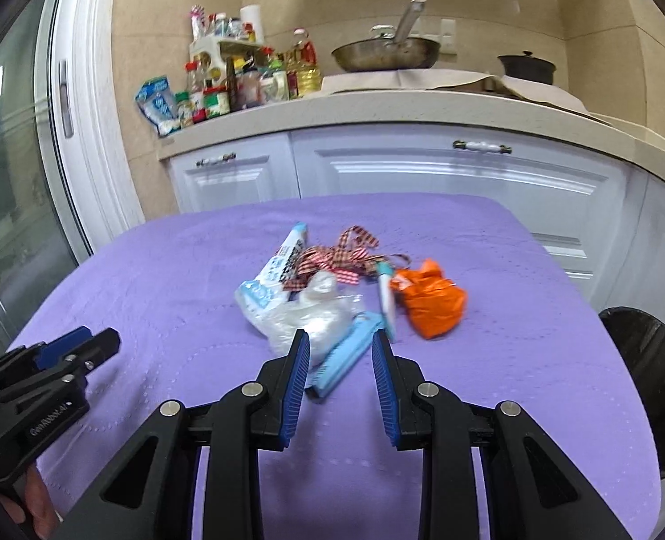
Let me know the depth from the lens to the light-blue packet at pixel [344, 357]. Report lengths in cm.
16.3cm
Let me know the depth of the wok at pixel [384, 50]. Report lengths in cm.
50.8cm
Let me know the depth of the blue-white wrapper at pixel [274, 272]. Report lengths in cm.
23.5cm
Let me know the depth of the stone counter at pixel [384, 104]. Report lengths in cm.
43.2cm
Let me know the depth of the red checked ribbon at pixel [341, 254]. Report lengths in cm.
24.4cm
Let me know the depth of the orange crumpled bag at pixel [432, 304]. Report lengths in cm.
17.1cm
